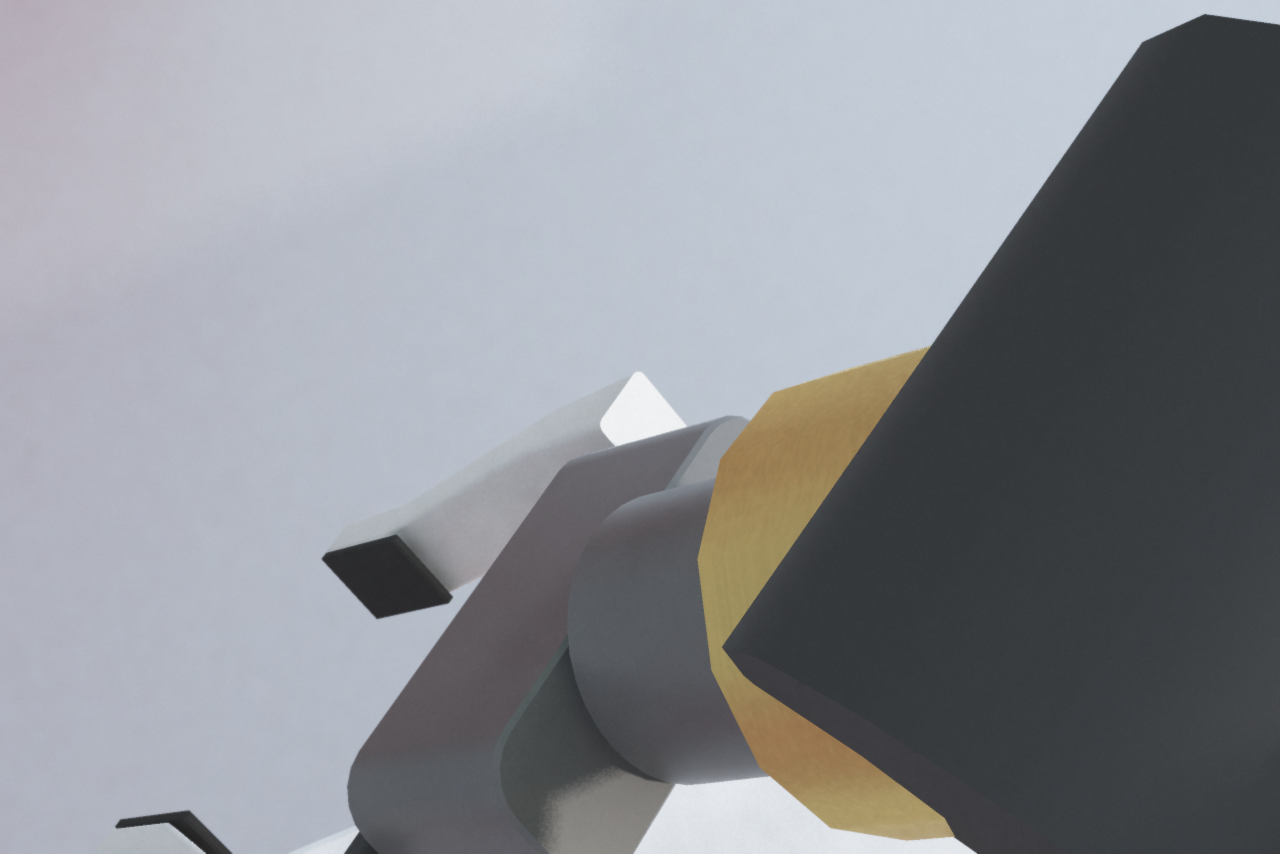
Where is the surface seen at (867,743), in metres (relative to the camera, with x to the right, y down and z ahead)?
(0.031, 0.043, 0.339)

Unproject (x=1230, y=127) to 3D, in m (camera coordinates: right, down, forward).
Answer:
(0.077, -0.039, 0.325)

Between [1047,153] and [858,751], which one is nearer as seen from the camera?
[858,751]

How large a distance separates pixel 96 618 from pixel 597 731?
3.828ft

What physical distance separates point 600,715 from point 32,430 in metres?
1.20

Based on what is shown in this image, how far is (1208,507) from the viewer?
0.30 meters

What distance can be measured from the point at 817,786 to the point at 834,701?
68 mm

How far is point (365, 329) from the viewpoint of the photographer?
5.157 ft

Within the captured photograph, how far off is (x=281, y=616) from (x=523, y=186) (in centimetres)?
31.2

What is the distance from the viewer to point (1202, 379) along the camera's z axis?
1.018 feet

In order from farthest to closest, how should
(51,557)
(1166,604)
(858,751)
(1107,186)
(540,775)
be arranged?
(51,557) → (540,775) → (858,751) → (1107,186) → (1166,604)

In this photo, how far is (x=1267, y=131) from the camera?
1.051ft

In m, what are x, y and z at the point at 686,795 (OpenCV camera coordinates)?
(0.015, 0.122, 0.824)

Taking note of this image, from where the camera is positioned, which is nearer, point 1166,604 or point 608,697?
point 1166,604

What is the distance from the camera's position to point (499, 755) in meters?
0.41

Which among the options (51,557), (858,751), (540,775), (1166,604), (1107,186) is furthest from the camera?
(51,557)

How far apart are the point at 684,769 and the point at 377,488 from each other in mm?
1148

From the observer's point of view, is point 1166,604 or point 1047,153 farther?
point 1047,153

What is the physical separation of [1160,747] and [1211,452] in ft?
0.12

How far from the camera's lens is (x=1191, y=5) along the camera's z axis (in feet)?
5.26

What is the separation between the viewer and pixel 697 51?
1.60 meters

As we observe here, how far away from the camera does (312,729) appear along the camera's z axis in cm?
153.3

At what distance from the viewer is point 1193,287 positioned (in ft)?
1.04
